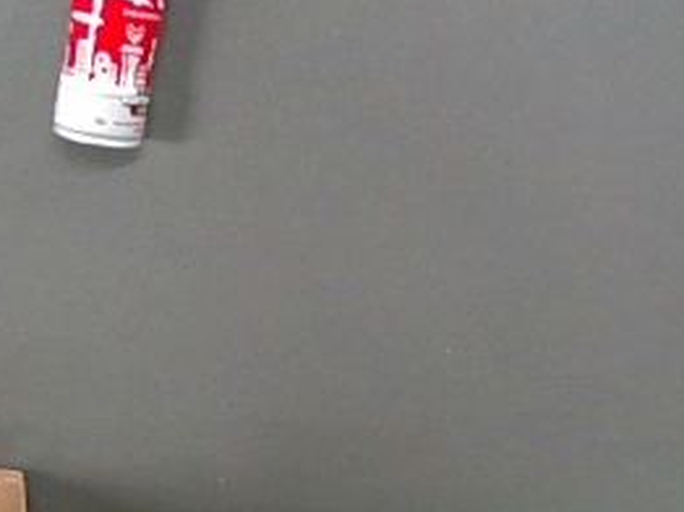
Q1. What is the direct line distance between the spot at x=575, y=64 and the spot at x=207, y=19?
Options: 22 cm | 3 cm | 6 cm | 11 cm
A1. 22 cm

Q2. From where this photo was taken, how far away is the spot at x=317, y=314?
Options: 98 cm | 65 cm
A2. 65 cm

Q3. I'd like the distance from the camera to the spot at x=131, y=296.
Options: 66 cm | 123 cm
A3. 66 cm

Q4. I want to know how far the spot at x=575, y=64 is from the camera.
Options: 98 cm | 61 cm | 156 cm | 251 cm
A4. 61 cm

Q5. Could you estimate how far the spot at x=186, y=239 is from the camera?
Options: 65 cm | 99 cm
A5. 65 cm

